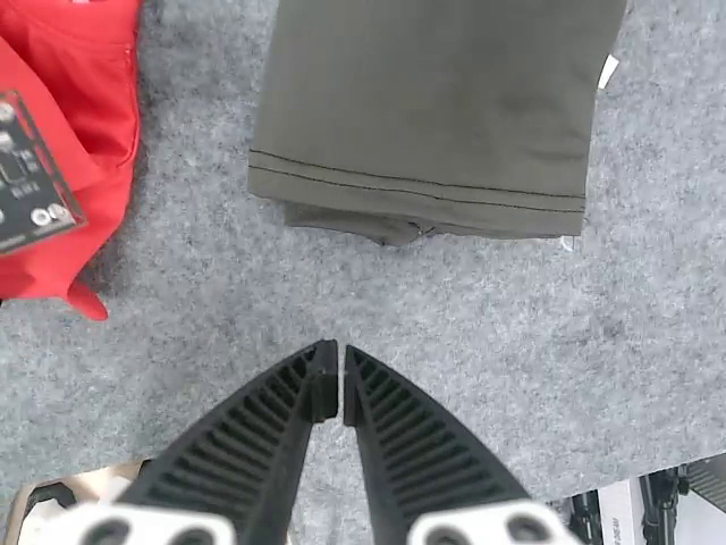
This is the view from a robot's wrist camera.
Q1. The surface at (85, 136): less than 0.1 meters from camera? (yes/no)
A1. no

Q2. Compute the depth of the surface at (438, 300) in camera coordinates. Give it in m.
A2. Roughly 0.277 meters.

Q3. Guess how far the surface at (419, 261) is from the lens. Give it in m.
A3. It's 0.271 meters away.

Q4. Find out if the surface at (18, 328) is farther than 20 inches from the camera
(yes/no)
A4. no

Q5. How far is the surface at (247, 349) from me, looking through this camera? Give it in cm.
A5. Roughly 26.4 centimeters from the viewpoint.

